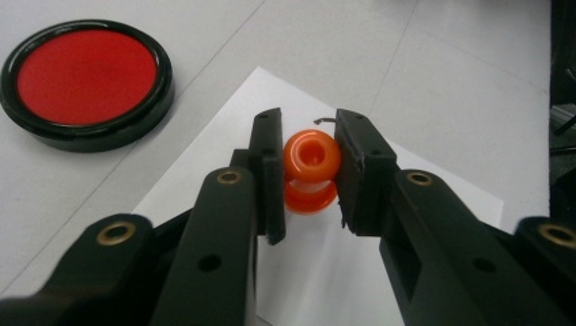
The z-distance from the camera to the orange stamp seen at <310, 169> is 97 mm.
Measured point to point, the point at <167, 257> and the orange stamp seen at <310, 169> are 51 mm apart.
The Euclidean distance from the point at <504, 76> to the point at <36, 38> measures 272 mm.
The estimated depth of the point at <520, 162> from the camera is 169 mm.
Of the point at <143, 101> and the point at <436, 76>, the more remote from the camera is the point at <436, 76>.
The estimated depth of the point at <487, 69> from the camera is 201 mm.
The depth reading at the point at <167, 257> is 62 mm.
